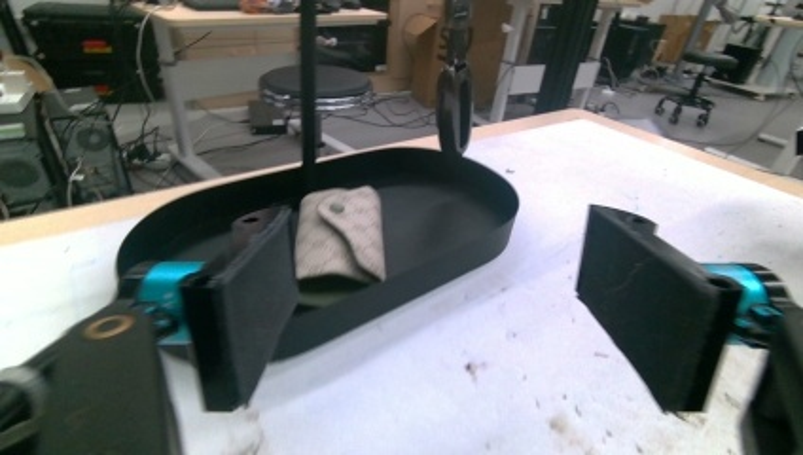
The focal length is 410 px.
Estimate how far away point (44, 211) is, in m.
1.158
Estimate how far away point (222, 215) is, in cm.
31.4
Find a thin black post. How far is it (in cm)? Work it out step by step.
Location: (572, 33)
Opposite edges: (550, 52), (581, 60)
Apparent size = √((581 − 550)² + (60 − 52)²) = 32 px
Actual size ≈ 10.7 cm
Distance from the camera = focal length × actual size ÷ apparent size = 410 × 10.7 ÷ 32 = 137.1 cm
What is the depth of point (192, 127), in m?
2.102
